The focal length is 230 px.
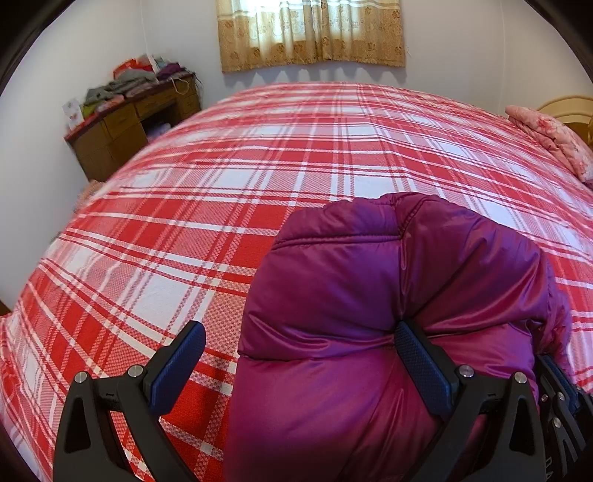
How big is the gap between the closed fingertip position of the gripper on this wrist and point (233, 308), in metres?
0.04

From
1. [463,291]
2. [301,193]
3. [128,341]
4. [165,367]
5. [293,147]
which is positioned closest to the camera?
[165,367]

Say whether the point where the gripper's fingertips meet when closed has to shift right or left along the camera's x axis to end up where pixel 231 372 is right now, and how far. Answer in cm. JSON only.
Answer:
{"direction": "left", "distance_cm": 3.8}

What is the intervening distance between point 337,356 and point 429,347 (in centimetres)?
4.3

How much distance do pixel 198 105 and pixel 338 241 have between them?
2205mm

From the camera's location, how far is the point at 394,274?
0.330ft

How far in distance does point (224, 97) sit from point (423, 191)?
2.10m

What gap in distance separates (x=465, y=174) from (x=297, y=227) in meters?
0.26

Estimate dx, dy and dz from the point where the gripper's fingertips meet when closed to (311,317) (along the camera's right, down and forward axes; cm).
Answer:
(0.6, -0.6, -2.9)

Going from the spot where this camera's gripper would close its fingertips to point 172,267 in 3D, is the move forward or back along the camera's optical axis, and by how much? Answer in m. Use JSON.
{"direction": "forward", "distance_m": 0.037}

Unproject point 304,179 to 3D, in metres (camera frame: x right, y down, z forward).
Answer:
(0.006, -0.077, 0.227)

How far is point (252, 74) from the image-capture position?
4.645 ft

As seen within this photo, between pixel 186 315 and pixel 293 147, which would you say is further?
pixel 293 147

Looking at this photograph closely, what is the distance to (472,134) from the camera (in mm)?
336

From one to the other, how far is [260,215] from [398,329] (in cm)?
14.4

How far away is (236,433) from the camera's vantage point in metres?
0.08

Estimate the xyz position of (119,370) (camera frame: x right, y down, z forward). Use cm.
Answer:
(-12.8, 8.3, 10.9)

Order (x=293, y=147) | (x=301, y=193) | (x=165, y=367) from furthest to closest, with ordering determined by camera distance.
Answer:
(x=293, y=147) → (x=301, y=193) → (x=165, y=367)

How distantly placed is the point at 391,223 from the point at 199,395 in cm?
14.1

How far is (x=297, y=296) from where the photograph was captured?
10.1cm

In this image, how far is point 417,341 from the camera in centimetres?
8.6

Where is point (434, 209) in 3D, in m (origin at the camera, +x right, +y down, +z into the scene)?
(0.068, -0.022, 0.099)

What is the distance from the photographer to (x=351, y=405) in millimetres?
82

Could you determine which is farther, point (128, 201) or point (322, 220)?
point (128, 201)

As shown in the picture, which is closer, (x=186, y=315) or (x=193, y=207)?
(x=186, y=315)

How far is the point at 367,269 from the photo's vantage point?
0.10 m

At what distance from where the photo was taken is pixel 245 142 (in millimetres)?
319
